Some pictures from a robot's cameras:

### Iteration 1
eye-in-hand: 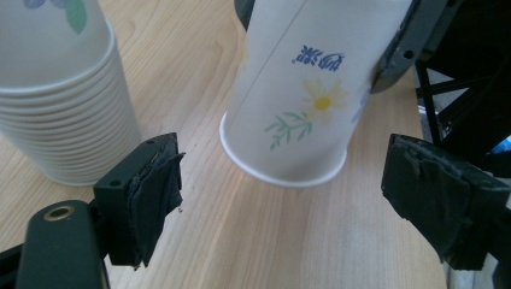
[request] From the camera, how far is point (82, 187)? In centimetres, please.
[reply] 18.4 centimetres
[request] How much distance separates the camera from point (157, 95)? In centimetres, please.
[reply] 24.3 centimetres
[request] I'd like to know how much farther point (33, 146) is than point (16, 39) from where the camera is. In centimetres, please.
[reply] 4.6 centimetres
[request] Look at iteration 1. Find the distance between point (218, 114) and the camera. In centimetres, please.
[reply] 24.6 centimetres

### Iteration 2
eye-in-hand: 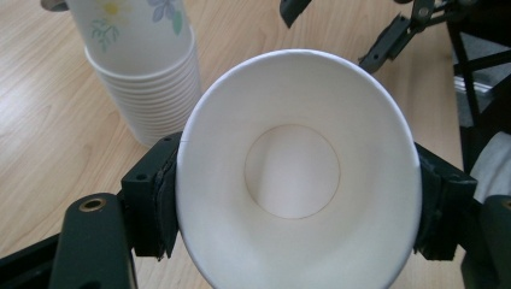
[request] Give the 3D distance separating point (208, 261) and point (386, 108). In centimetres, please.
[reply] 7.0 centimetres
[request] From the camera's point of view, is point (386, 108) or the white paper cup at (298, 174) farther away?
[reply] the white paper cup at (298, 174)
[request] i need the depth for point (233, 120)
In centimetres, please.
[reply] 9.3 centimetres
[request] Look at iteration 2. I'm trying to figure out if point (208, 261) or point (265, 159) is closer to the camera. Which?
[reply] point (208, 261)
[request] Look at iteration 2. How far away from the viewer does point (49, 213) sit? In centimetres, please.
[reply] 20.7 centimetres
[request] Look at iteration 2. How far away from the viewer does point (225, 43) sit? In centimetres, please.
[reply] 32.5 centimetres
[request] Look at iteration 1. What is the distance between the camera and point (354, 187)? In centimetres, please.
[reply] 23.0 centimetres
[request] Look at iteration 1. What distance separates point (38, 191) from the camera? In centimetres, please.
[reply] 17.7 centimetres
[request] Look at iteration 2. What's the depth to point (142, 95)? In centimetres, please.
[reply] 17.7 centimetres
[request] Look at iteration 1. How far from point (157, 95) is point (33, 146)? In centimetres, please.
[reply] 11.5 centimetres
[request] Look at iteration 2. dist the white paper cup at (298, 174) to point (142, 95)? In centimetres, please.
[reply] 12.5 centimetres
